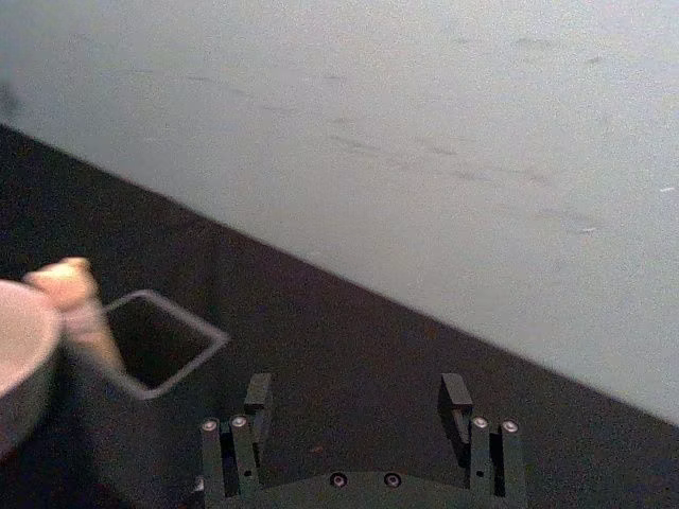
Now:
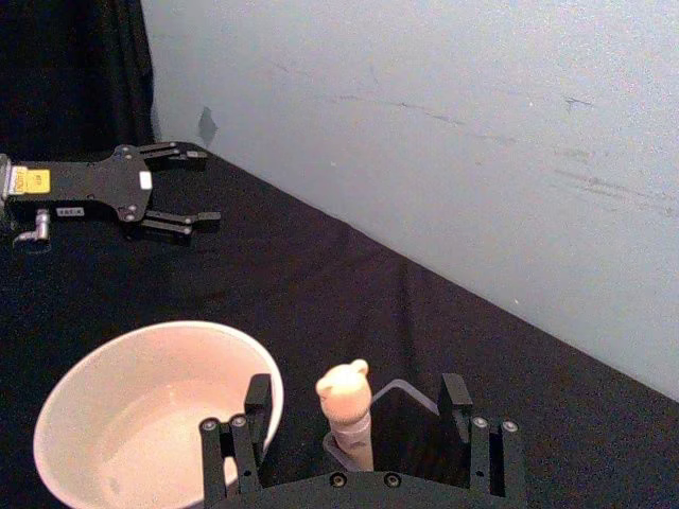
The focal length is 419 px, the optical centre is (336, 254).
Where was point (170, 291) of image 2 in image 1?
out of view
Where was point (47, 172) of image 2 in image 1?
out of view
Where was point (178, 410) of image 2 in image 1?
out of view
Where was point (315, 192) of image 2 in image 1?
[129, 167]
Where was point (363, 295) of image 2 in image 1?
[171, 260]
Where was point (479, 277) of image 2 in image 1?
[283, 239]
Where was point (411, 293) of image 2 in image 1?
[219, 256]
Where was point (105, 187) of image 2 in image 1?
out of view
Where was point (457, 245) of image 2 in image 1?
[263, 211]
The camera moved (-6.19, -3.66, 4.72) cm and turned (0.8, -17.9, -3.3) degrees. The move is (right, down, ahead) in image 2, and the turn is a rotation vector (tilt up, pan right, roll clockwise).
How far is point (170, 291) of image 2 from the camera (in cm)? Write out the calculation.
Same point in image 1: out of view, so can't triangulate
Estimated depth ≈ 43.7 cm
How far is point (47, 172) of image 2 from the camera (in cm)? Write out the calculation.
Same point in image 1: out of view, so can't triangulate
Estimated depth ≈ 31.8 cm
